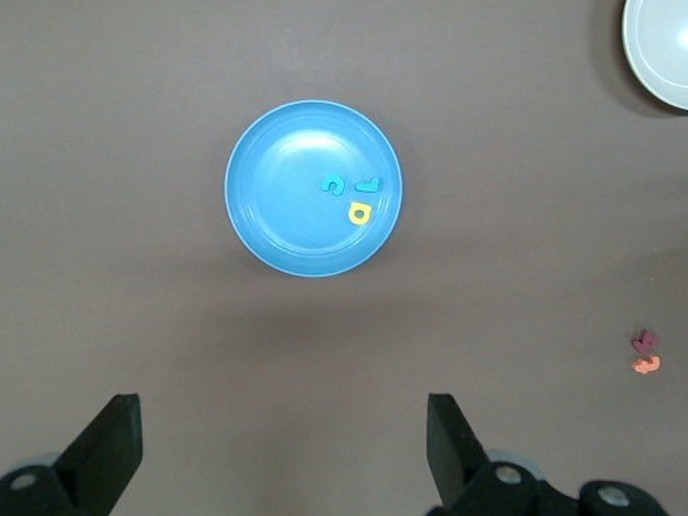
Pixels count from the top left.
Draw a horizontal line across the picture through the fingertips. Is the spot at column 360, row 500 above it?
No.
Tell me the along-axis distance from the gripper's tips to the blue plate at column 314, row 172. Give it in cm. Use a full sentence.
The fingertips would draw even with the blue plate at column 314, row 172 after a forward move of 40.1 cm.
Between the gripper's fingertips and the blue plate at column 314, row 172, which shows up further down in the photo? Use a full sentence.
In the photo, the gripper's fingertips appear further down.
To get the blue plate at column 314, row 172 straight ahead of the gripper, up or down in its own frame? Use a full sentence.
For pointing at the blue plate at column 314, row 172, the required vertical shift in the gripper's frame is up.
